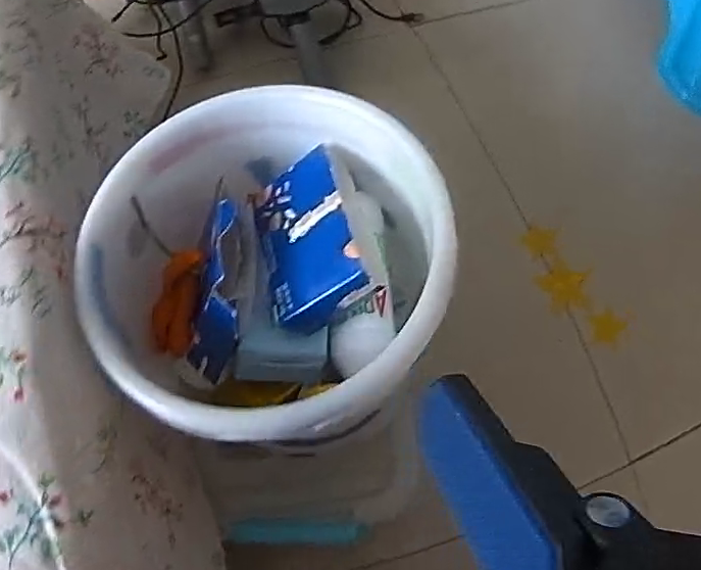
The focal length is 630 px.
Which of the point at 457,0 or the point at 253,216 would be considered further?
the point at 457,0

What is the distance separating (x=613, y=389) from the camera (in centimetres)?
57.6

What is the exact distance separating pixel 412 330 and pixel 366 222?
0.274 feet

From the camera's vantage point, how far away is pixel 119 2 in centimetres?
81.6

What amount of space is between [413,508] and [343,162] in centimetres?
32.7

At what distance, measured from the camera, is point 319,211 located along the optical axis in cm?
33.3

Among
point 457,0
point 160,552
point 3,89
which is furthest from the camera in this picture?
point 457,0

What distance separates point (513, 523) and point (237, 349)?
0.26m

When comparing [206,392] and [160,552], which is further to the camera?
[206,392]

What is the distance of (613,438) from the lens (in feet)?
1.82

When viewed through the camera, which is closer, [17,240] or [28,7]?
[17,240]

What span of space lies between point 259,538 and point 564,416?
0.31 meters

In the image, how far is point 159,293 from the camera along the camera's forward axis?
0.35m

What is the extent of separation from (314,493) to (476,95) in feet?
1.71

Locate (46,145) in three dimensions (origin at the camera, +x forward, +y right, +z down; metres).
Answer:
(0.339, -0.181, -0.083)

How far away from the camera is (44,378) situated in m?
0.25

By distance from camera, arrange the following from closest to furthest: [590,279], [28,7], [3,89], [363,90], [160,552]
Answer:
[160,552] → [3,89] → [28,7] → [590,279] → [363,90]

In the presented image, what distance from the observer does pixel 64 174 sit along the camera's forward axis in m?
0.35

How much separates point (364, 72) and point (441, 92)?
10.1cm

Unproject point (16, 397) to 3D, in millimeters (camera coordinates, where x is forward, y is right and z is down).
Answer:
(246, -143, 53)

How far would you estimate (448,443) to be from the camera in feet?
0.36

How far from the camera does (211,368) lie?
33.8 centimetres

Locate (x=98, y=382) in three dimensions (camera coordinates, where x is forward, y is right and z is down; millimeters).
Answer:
(275, -116, 48)
